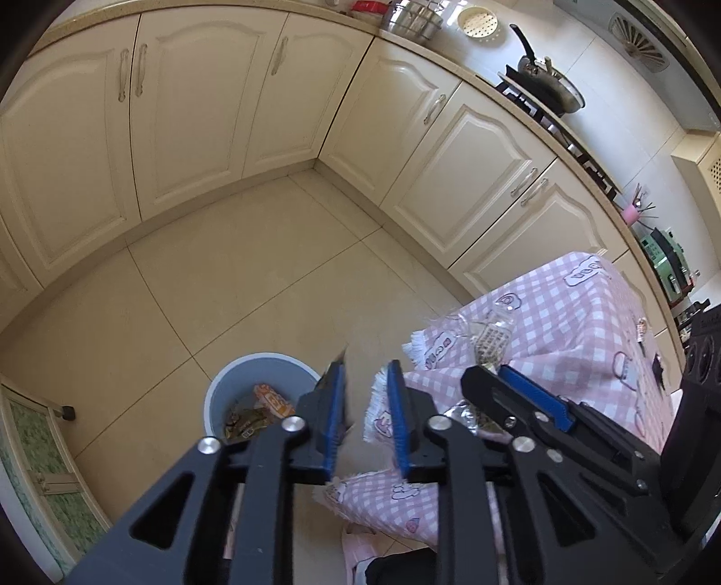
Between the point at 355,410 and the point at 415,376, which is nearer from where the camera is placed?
the point at 415,376

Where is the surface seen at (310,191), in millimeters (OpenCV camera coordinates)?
(-245, -504, 1204)

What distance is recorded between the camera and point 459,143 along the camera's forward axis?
0.838m

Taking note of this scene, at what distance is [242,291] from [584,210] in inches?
46.30

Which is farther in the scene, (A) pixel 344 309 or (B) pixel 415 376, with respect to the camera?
(A) pixel 344 309

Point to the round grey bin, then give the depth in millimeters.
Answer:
(221, 387), 455 millimeters

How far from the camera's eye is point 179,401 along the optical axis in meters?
0.581

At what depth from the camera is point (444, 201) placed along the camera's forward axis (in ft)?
3.309

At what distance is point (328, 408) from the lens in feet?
0.287

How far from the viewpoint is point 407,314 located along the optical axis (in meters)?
1.065

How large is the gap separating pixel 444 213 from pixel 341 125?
609 mm

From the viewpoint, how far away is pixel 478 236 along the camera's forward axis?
3.281ft

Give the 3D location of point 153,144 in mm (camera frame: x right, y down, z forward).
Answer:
(-583, -434, 512)

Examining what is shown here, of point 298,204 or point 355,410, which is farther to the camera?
point 298,204

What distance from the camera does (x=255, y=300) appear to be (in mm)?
829

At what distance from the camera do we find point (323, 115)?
0.995 m

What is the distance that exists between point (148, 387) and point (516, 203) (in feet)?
4.250

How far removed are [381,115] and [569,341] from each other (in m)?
1.077
